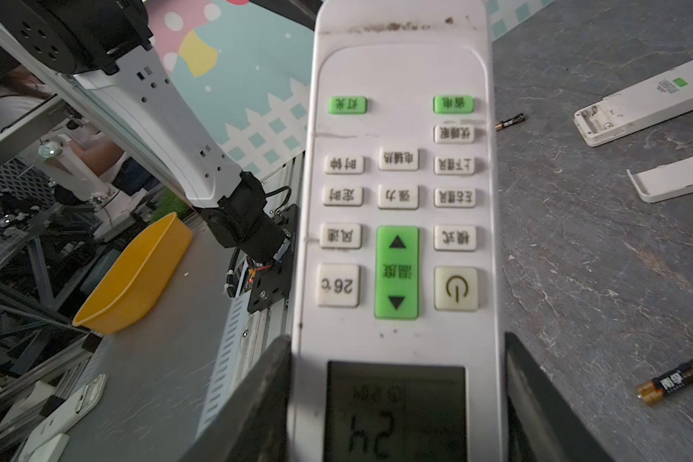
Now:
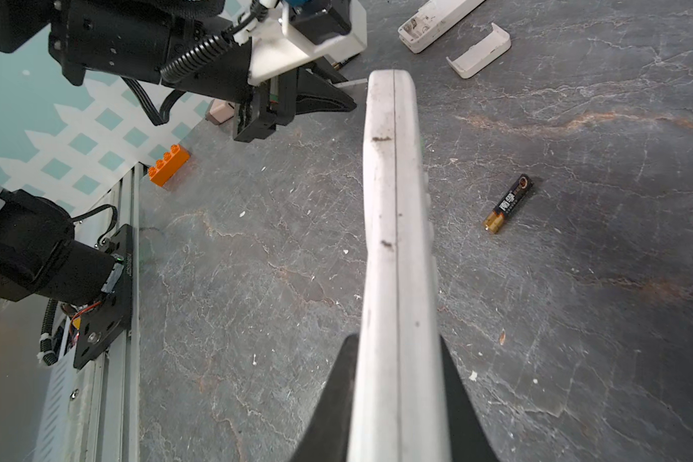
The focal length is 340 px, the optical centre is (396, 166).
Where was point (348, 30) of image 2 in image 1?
moved
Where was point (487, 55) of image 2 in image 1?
[681, 188]
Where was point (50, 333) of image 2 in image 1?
[233, 270]
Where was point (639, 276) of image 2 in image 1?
out of view
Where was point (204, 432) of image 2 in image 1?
hidden
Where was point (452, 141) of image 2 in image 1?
[615, 271]
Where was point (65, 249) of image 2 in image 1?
[260, 220]
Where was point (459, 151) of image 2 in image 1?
[621, 286]
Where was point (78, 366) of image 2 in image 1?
[250, 311]
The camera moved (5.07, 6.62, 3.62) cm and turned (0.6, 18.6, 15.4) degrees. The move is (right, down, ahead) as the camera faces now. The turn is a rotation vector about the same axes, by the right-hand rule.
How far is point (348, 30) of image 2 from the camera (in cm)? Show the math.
Match in image 1: it moved, so can't triangulate
Depth by eye ≈ 20.7 cm
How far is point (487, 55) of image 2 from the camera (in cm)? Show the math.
Match in image 1: (681, 188)
Lens distortion: small, but non-square pixels can throw off triangulation
Depth by eye ≈ 31.5 cm
